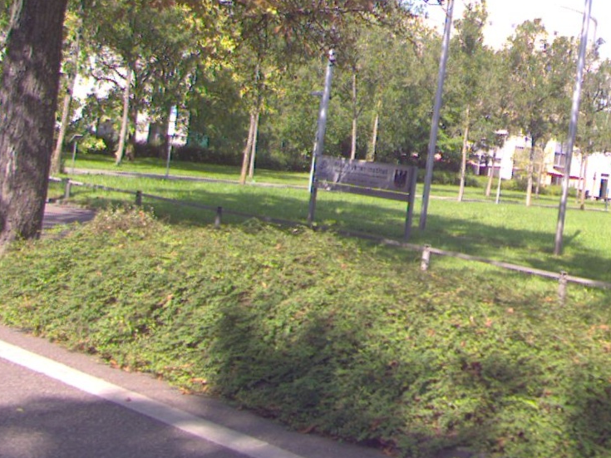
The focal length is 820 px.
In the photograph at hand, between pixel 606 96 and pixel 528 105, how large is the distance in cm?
819

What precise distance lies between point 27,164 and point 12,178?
207 millimetres

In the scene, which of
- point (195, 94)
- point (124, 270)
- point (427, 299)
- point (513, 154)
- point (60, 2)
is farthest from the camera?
point (513, 154)

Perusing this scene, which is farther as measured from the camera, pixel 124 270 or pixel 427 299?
pixel 124 270

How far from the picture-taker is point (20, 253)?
833cm

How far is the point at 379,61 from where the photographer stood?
101ft

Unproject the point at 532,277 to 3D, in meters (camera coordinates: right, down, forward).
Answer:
(3.36, 0.71, 11.91)

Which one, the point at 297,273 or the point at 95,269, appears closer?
the point at 297,273

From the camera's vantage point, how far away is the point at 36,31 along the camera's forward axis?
9.60 meters

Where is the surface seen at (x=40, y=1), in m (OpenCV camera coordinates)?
(-2.74, -2.37, 9.57)

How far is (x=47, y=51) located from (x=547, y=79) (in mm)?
33036

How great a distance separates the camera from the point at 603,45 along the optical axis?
41.8 m

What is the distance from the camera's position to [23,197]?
9.75m

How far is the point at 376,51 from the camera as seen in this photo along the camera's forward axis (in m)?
37.5

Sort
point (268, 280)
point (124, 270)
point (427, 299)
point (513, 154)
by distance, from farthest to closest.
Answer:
point (513, 154)
point (124, 270)
point (268, 280)
point (427, 299)

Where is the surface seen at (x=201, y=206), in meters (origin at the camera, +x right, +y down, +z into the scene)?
(-1.99, -0.46, 17.64)

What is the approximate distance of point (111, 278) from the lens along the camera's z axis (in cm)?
721

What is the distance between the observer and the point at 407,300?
18.6 ft

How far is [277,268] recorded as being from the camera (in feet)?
21.5

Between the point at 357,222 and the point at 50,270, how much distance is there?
36.2 feet

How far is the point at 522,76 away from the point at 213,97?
14921 mm

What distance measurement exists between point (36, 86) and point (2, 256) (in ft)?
5.82

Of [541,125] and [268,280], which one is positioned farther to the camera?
[541,125]
